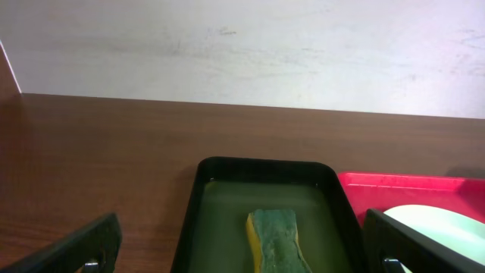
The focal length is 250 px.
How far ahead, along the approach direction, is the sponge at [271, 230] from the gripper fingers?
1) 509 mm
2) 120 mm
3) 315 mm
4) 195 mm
2
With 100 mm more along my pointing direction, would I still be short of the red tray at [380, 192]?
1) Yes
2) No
1
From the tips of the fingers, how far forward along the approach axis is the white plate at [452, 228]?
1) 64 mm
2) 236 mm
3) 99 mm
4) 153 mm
4
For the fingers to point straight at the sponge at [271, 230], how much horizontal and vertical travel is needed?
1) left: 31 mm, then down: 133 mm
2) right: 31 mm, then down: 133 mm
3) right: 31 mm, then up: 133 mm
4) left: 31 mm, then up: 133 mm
2
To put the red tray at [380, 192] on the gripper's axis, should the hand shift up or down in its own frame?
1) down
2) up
1
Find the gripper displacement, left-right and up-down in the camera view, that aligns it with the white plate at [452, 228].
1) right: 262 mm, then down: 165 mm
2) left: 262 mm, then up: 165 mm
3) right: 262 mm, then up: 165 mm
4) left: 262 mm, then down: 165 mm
1
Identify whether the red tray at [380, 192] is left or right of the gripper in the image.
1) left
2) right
2
